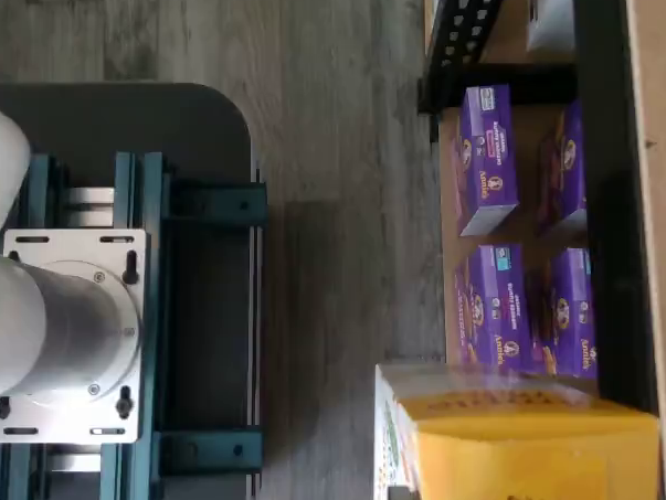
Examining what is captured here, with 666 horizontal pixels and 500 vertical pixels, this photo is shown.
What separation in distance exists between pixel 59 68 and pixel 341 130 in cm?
46.2

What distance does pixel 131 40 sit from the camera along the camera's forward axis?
108.9cm

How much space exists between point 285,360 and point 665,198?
768 mm

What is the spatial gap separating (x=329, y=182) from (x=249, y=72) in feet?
0.73

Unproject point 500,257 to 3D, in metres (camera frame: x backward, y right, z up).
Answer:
(-0.721, 0.183, -0.008)

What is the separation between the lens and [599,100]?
1.060 feet

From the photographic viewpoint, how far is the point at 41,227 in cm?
63.6

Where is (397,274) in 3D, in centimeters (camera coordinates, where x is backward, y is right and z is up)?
(-100.6, 9.7, -3.7)

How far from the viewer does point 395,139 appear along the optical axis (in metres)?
1.04

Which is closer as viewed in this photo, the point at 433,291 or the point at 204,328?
the point at 204,328

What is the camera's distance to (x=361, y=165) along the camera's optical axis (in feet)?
3.41

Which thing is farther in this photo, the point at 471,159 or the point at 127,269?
the point at 471,159

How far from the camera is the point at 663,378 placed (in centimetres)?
26.1

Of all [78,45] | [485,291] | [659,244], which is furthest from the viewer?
[78,45]

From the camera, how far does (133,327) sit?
23.13 inches

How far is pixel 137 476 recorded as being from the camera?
1.919ft

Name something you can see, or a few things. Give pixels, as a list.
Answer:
- box [527, 453]

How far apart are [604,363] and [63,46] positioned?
1.03 metres
